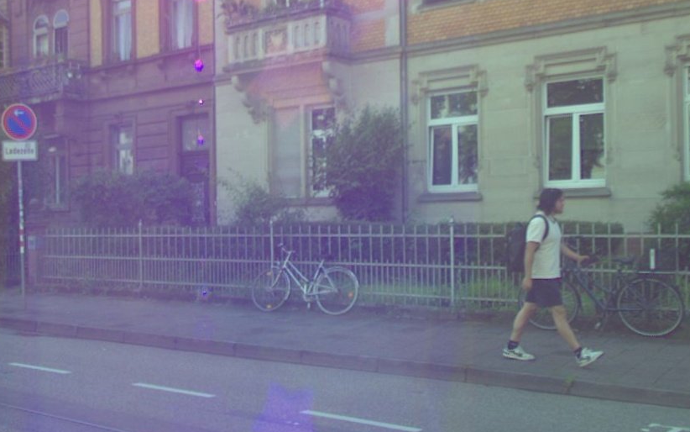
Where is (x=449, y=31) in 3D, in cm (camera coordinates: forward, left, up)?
(1832, -212, 377)

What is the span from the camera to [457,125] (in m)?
18.5

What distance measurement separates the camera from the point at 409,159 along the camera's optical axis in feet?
61.5

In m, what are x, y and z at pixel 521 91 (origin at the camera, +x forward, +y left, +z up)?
(17.56, -3.42, 2.41)

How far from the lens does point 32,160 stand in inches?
532

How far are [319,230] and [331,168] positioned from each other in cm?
236

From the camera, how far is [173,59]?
22.2m

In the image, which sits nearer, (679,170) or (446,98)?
(679,170)

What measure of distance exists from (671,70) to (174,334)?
33.2ft

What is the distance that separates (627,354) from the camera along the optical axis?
31.8 feet

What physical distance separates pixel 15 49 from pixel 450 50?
15.2 metres

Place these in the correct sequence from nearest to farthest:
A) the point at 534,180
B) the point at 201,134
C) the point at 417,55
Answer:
the point at 534,180, the point at 417,55, the point at 201,134

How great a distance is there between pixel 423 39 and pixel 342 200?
3.82 meters

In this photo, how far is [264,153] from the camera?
68.0 ft

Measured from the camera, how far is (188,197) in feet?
60.9

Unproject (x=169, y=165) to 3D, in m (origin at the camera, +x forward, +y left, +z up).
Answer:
(22.44, 4.77, 1.34)

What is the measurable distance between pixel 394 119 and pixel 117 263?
665 cm

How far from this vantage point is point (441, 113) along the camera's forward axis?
67.0ft

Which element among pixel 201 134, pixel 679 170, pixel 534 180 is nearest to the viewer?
pixel 679 170

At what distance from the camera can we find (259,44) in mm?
19590

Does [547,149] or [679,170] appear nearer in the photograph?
[679,170]

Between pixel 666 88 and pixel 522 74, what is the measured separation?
8.49ft

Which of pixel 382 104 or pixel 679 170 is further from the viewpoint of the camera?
pixel 382 104
